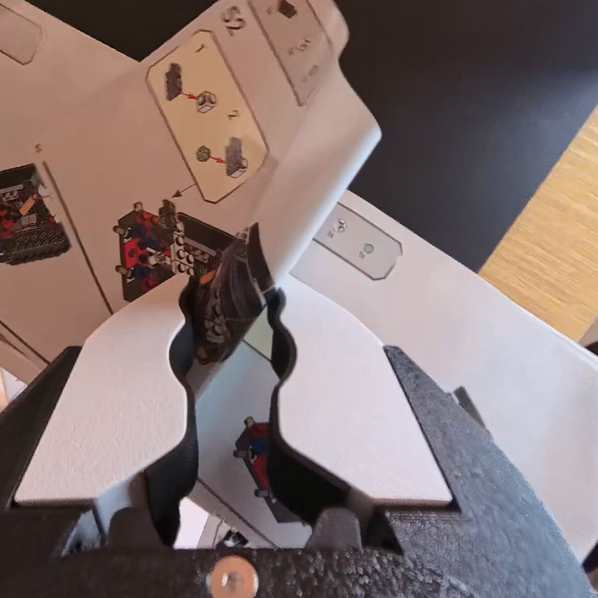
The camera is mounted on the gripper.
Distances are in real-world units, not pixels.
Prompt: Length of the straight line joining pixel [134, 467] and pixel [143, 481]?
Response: 3mm

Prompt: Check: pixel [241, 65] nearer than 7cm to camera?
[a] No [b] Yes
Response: a

